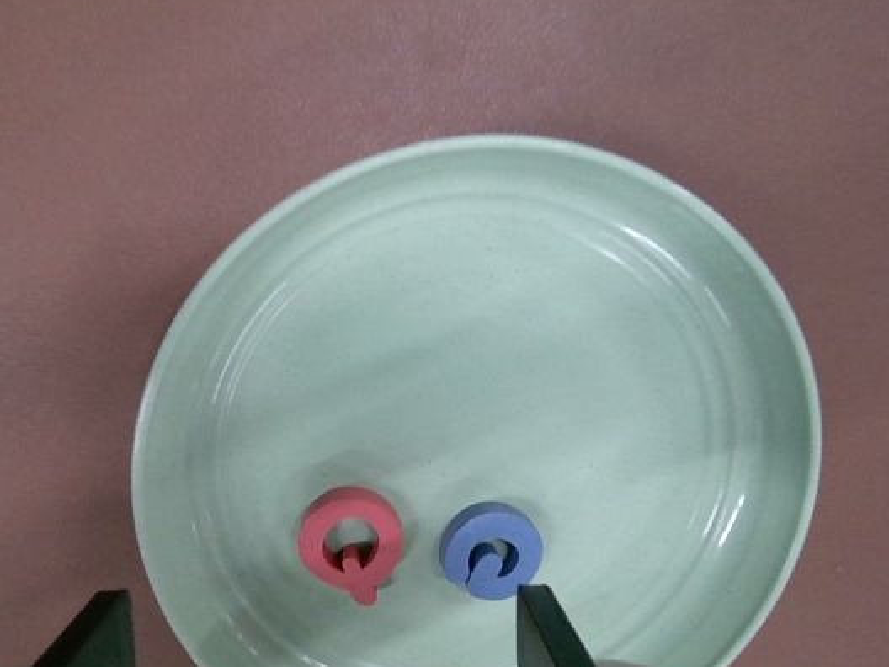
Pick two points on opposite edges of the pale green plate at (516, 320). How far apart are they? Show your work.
Physical size ≈ 19.4 cm
Edge pixels: (141, 551), (802, 341)
Size in pixels = √((802 − 141)² + (551 − 341)²) = 694 px
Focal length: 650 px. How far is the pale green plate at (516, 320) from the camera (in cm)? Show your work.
Depth = focal length × physical size / size in pixels = 650 × 19.4 / 694 = 18.2 cm
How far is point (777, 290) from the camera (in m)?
0.174
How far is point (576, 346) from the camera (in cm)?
20.1
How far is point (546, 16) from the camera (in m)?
0.182
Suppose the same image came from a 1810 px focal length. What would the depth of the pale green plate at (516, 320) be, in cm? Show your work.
Depth = focal length × physical size / size in pixels = 1810 × 19.4 / 694 = 50.6 cm
